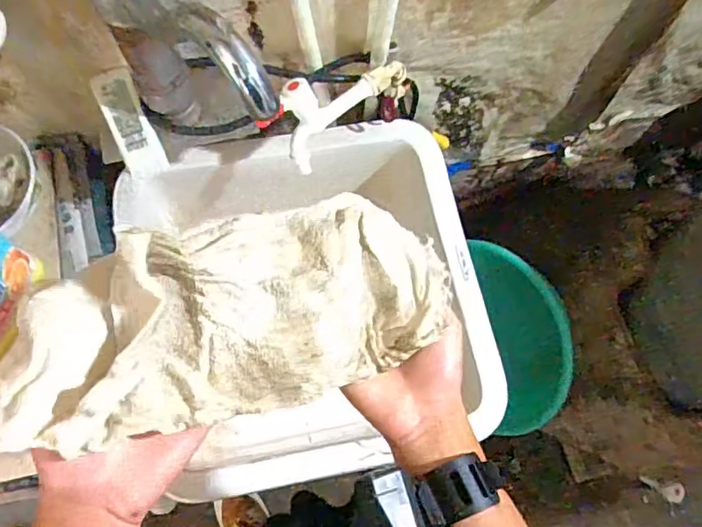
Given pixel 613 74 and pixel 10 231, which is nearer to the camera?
pixel 10 231

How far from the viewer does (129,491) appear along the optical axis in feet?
1.12

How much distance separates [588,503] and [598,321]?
556 mm

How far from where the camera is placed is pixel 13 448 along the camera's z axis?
282 millimetres

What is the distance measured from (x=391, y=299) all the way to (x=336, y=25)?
1.249ft

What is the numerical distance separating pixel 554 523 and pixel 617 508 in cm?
16.6

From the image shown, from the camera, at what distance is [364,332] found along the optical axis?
0.41 meters

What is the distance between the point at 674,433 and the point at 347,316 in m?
0.84

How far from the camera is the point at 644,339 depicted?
965 millimetres

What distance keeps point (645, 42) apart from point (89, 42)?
732 mm

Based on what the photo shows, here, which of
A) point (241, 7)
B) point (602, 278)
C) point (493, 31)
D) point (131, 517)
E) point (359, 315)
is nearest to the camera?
point (131, 517)

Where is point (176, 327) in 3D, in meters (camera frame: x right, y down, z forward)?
(-0.111, 0.041, 0.356)

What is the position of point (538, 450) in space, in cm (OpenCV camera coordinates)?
(45.6, 45.5, 139.6)

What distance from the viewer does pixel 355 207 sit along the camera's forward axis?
0.43 meters

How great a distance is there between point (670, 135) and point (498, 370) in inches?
41.88

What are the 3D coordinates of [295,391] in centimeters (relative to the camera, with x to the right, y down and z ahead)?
(-3.7, 8.6, 37.6)

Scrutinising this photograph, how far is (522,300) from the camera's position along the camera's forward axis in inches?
39.98

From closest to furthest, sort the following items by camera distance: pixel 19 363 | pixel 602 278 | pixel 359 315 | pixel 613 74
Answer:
pixel 19 363 < pixel 359 315 < pixel 613 74 < pixel 602 278

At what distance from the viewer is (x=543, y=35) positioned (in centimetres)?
78.0

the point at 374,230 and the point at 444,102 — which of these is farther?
the point at 444,102

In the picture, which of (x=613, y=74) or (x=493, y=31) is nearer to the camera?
(x=493, y=31)

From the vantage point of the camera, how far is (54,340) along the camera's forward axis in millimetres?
320

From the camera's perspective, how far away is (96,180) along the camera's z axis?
28.67 inches
